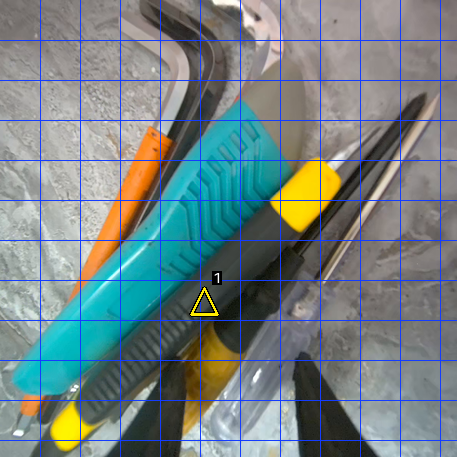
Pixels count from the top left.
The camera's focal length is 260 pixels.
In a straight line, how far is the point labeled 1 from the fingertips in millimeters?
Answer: 29
